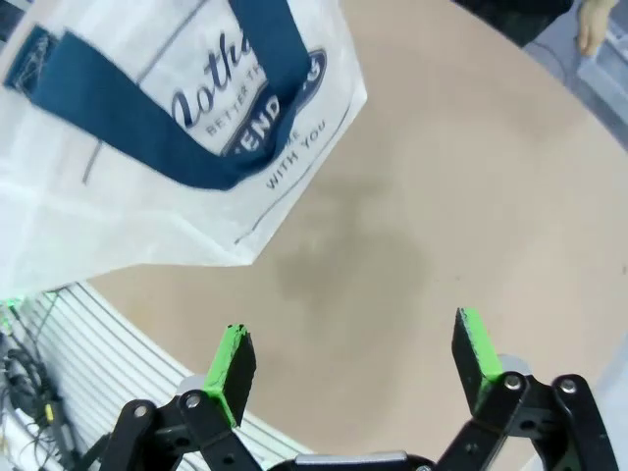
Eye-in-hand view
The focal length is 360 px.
Could you figure out which of the spot at (303, 258) and the spot at (204, 441) is farther away?
=> Looks like the spot at (303, 258).
Estimate how far the spot at (215, 456) lies from the spot at (204, 441) in the physical scene. I need it in metres.
=> Best guess: 0.007 m.
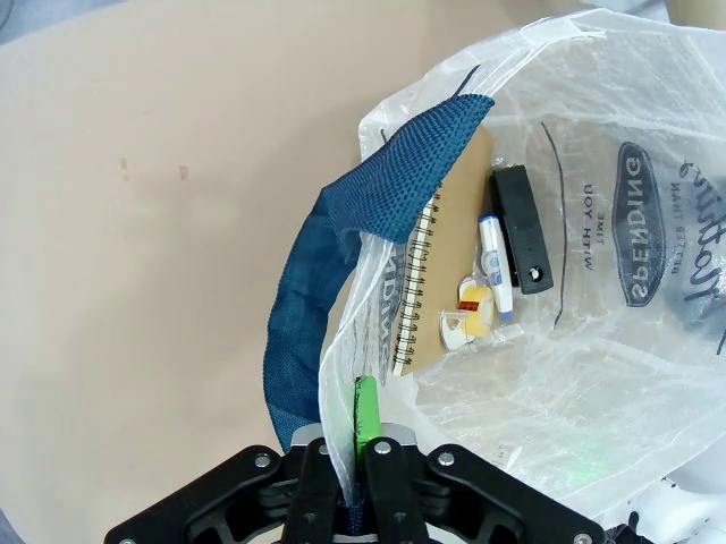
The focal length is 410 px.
Could you figure out which of the spot at (177, 23) and the spot at (234, 481) is farther away?
=> Looks like the spot at (177, 23).
Estimate how far the spot at (213, 431) lies from the spot at (68, 365) in the physical scene. I need it in metres.
=> Best guess: 0.161 m.
